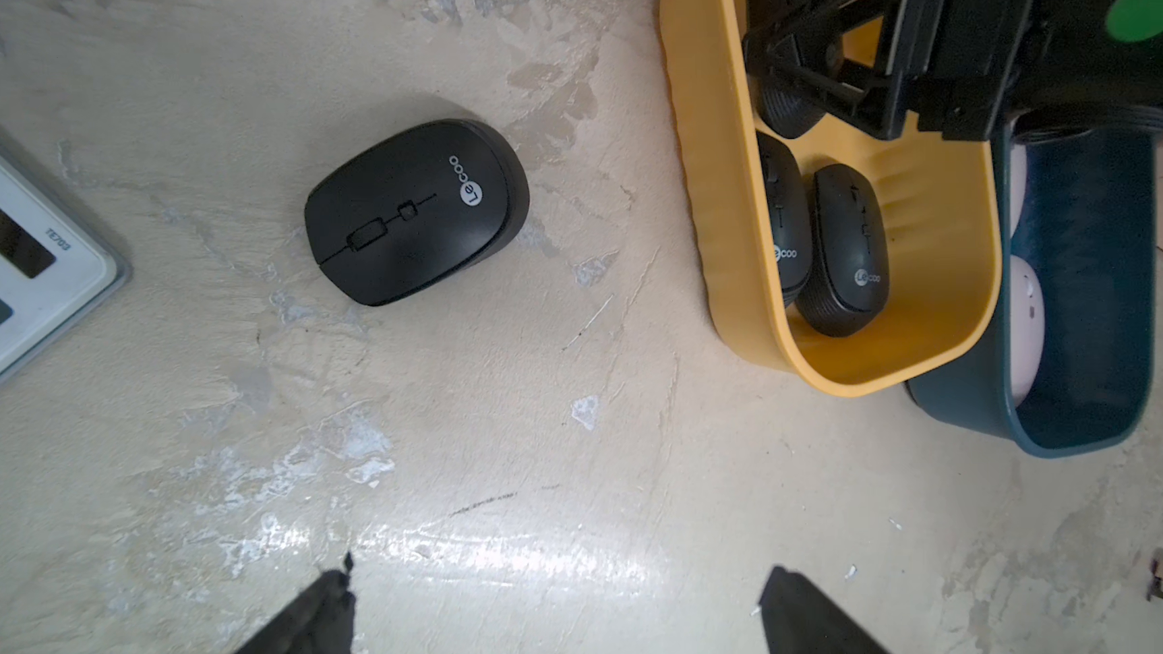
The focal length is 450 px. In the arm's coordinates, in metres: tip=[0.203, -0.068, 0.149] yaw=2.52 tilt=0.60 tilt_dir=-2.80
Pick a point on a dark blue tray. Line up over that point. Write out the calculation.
Dark blue tray: at (1085, 296)
Going straight down, the gripper lands at: (472, 453)
Offset right in the picture ≈ 0.419 m
Offset up in the picture ≈ 0.078 m
Picture right, in the arm's axes = (cos(yaw), sin(yaw)) = (cos(2.52), sin(2.52)) = (-0.813, 0.582)
Picture up, in the arm's axes = (-sin(yaw), cos(yaw)) = (-0.582, -0.813)
Move = offset right × picture right + offset up × picture up = 0.419 × (-0.813, 0.582) + 0.078 × (-0.582, -0.813) = (-0.386, 0.180) m
Target = tip + move = (0.203, -0.068) + (-0.386, 0.180) = (-0.183, 0.112) m
Distance to move = √((-0.386)² + 0.180²) = 0.426 m
Already lined up (within 0.02 m)? 0.426 ≥ 0.02, so no
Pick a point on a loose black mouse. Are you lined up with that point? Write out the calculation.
Loose black mouse: at (418, 212)
Going straight down, the gripper lands at: (472, 453)
Offset right in the picture ≈ -0.026 m
Offset up in the picture ≈ 0.101 m
Picture right, in the arm's axes = (cos(yaw), sin(yaw)) = (cos(2.52), sin(2.52)) = (-0.813, 0.582)
Picture up, in the arm's axes = (-sin(yaw), cos(yaw)) = (-0.582, -0.813)
Move = offset right × picture right + offset up × picture up = -0.026 × (-0.813, 0.582) + 0.101 × (-0.582, -0.813) = (-0.038, -0.097) m
Target = tip + move = (0.203, -0.068) + (-0.038, -0.097) = (0.165, -0.165) m
Distance to move = √((-0.038)² + (-0.097)²) = 0.104 m
Lined up (within 0.02 m)? 0.104 ≥ 0.02, so no
